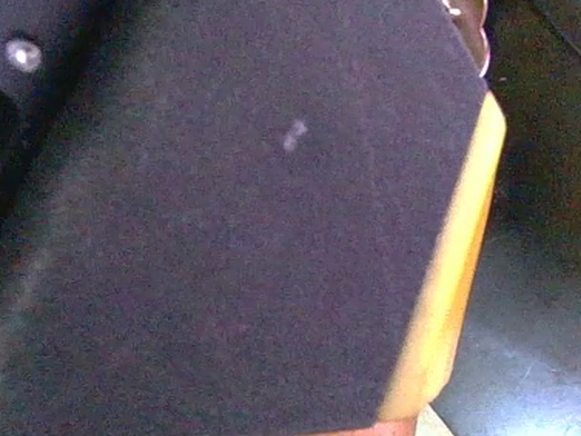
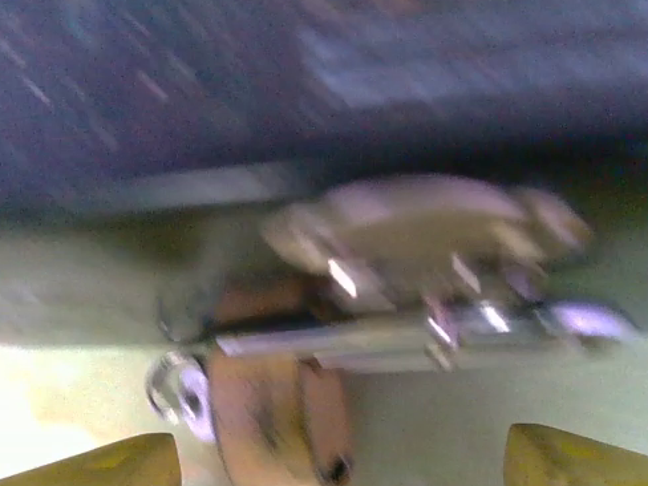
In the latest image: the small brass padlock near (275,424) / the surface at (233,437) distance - 0.9 cm
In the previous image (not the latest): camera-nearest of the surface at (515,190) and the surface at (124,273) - the surface at (124,273)
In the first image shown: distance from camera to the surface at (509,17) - 10.3 cm
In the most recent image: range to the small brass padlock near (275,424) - 9.0 cm
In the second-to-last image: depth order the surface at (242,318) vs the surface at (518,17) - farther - the surface at (518,17)
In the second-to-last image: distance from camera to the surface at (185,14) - 4.4 cm
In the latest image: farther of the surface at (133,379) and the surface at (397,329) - the surface at (133,379)
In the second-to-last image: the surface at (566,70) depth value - 10.1 cm
